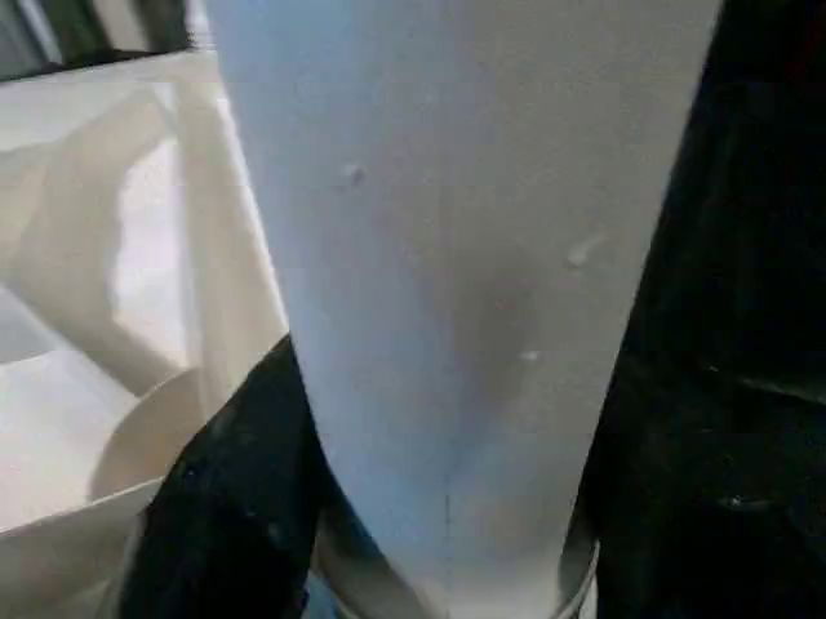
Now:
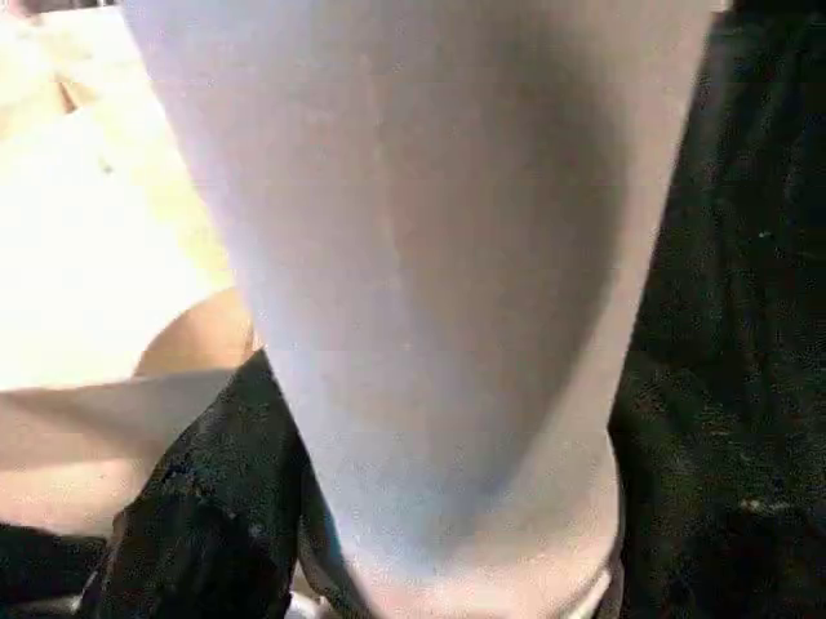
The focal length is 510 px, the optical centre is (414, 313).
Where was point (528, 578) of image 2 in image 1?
out of view
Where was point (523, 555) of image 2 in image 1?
out of view
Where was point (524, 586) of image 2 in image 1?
out of view
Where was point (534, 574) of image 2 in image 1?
out of view
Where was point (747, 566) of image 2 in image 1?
on the gripper
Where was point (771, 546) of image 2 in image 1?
on the gripper
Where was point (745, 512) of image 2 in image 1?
on the gripper
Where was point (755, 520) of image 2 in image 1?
on the gripper
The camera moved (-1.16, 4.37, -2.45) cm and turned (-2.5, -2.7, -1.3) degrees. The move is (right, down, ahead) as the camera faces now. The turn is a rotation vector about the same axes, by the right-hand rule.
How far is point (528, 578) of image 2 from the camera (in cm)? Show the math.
Match in image 1: out of view, so can't triangulate
Estimated depth ≈ 7.7 cm
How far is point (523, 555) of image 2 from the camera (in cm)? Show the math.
Match in image 1: out of view, so can't triangulate
Estimated depth ≈ 7.6 cm
